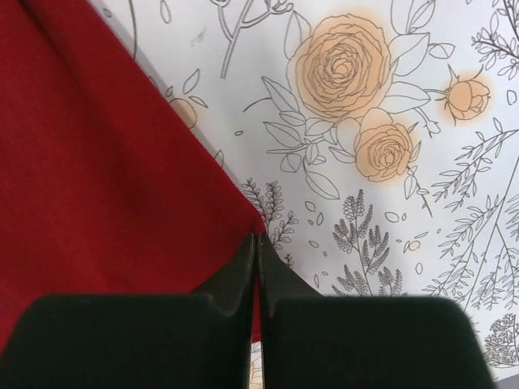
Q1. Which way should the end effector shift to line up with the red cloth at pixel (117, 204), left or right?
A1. That's left.

